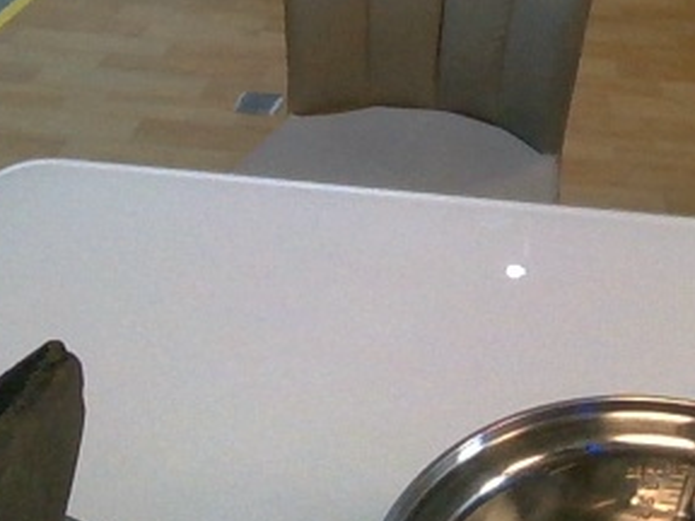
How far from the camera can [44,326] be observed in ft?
2.215

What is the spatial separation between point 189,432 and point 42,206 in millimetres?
300

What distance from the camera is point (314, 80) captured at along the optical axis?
60.50 inches

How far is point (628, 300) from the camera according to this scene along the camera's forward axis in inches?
27.42

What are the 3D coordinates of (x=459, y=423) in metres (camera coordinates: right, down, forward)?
(0.069, 0.099, 0.598)

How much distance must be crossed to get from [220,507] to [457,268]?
271mm

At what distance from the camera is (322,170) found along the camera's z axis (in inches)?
56.28

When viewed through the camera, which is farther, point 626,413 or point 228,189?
point 228,189

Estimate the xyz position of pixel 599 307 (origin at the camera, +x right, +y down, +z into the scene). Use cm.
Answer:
(18.2, 3.3, 69.1)

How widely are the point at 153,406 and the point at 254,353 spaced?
0.253 feet

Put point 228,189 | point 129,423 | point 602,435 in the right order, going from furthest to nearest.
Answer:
1. point 228,189
2. point 129,423
3. point 602,435

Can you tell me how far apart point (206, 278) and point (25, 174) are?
230mm

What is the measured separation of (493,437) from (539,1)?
3.532 feet

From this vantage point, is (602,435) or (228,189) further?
(228,189)

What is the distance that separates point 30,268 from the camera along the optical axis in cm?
73.0

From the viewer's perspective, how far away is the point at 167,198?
811 mm

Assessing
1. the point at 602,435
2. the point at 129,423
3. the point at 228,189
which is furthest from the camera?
the point at 228,189

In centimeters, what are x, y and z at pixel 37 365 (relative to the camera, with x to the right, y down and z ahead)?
(-3.0, 1.0, 9.5)

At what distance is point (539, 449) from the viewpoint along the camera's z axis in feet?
1.263

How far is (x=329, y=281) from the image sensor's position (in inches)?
28.24

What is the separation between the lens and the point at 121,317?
0.685 m

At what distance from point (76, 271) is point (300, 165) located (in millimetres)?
746
